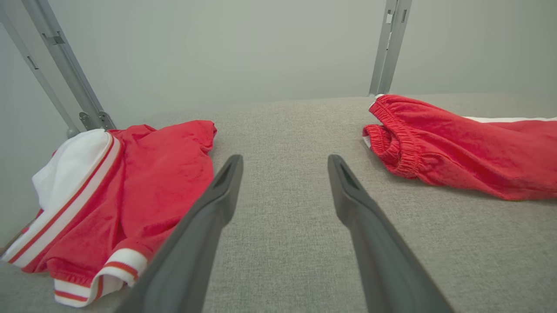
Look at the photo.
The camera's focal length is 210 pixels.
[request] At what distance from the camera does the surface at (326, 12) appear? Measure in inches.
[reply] 24.2 inches
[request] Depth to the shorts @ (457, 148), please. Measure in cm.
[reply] 22.0 centimetres
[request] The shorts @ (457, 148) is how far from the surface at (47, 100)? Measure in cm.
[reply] 93.0 centimetres
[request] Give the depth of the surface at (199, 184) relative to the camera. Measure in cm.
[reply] 23.5 centimetres
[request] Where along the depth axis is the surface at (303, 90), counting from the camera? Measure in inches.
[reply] 29.7 inches
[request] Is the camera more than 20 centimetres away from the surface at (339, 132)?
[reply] Yes
